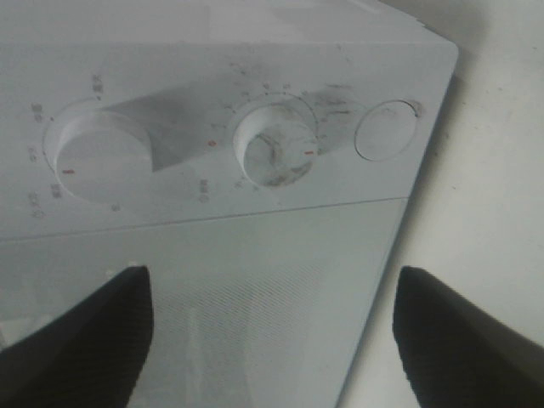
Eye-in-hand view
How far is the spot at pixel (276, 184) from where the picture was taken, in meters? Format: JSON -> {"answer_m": 0.200}
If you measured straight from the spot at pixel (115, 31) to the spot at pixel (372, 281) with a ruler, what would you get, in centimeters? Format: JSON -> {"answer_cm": 22.2}
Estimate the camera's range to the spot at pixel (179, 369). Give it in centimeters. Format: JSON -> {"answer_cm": 28.7}
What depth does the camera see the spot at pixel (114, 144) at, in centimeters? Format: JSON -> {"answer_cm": 16.7}
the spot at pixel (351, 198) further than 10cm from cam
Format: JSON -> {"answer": true}
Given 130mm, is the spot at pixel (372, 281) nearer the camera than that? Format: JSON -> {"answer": false}
